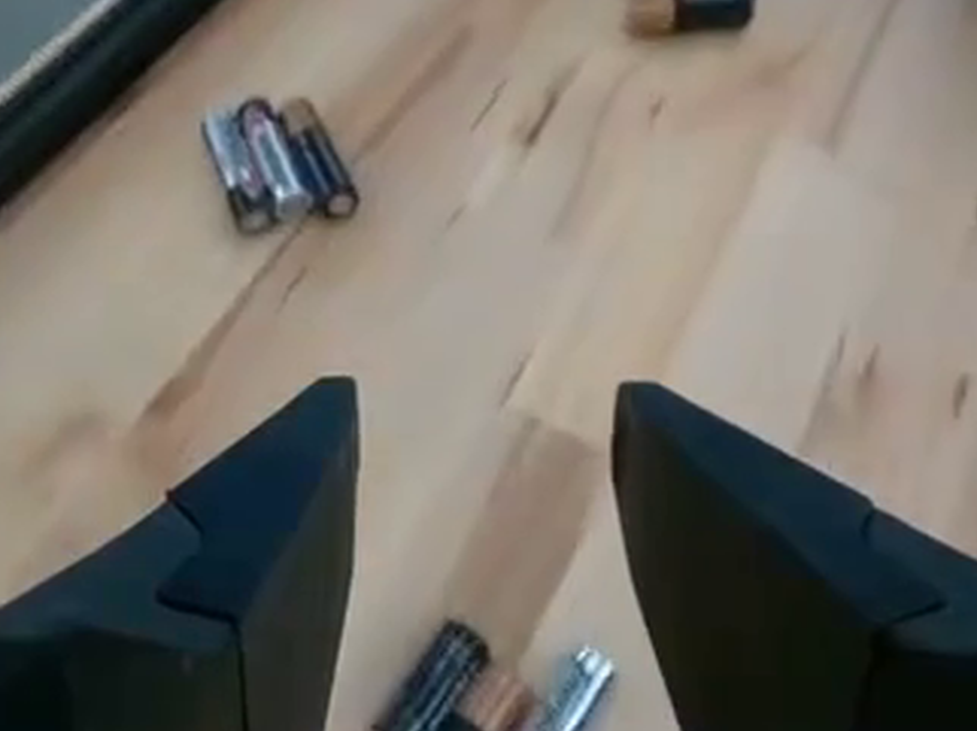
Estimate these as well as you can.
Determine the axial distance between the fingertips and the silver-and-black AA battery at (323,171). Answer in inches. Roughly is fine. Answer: 9
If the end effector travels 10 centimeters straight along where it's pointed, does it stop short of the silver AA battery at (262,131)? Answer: yes
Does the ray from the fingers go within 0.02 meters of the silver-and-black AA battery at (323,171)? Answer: no
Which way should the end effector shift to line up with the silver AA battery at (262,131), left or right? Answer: left
